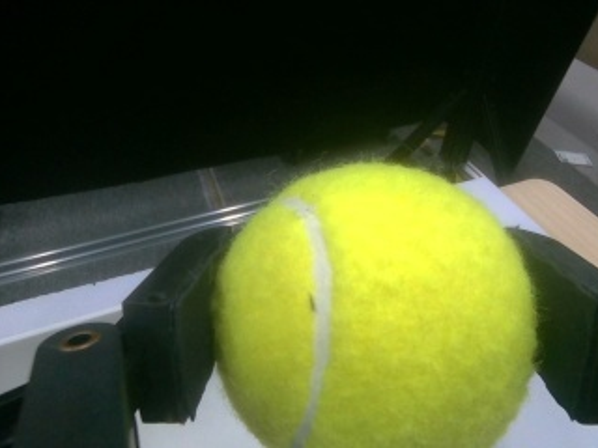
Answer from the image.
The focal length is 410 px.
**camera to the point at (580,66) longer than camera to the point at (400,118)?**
Yes

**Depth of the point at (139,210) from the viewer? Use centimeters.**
130 cm

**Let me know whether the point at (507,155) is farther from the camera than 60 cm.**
Yes

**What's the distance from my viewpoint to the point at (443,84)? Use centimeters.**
130 cm

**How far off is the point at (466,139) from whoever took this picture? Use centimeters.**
142 cm

